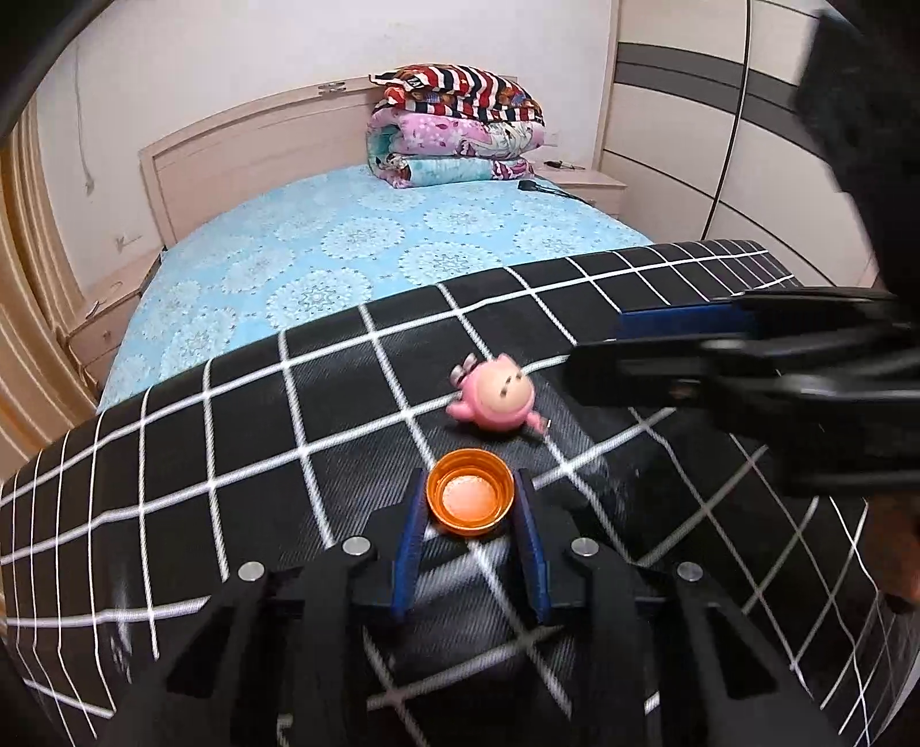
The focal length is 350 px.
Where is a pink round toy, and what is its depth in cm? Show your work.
Position in the image: (493, 397)
Endpoints: (495, 431), (496, 357)
Size in pixels = √((496 − 495)² + (431 − 357)²) = 74 px
Actual size ≈ 2.8 cm
Depth = focal length × actual size / size in pixels = 350 × 2.8 / 74 = 13.2 cm
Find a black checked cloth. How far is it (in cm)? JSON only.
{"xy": [230, 437], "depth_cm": 12.7}
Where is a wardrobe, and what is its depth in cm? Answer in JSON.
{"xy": [719, 144], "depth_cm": 96.9}
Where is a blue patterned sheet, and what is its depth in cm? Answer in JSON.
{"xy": [357, 242], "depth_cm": 76.1}
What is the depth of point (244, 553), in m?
0.098
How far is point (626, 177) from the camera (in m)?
1.520
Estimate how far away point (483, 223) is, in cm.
85.9
